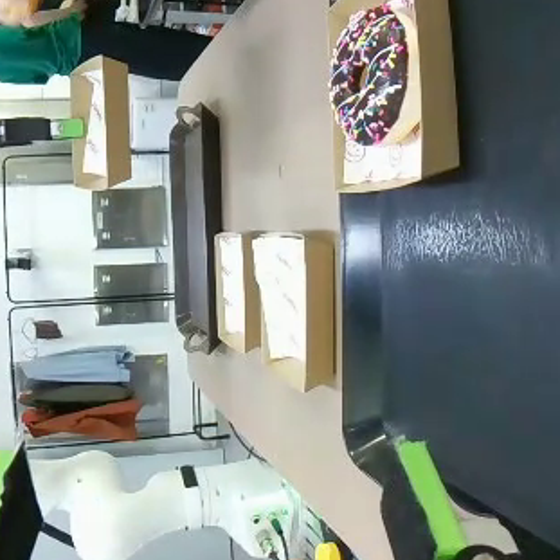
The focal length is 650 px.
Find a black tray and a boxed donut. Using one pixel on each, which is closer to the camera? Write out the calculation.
Black tray: at (206, 216), depth ≈ 98.3 cm
Boxed donut: at (391, 38), depth ≈ 36.8 cm
Depths: 36.8 < 98.3
Closer: boxed donut
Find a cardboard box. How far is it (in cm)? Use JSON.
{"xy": [98, 83], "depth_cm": 68.7}
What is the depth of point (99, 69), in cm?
67.6
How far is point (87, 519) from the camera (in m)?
1.044
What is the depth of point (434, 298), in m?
0.406
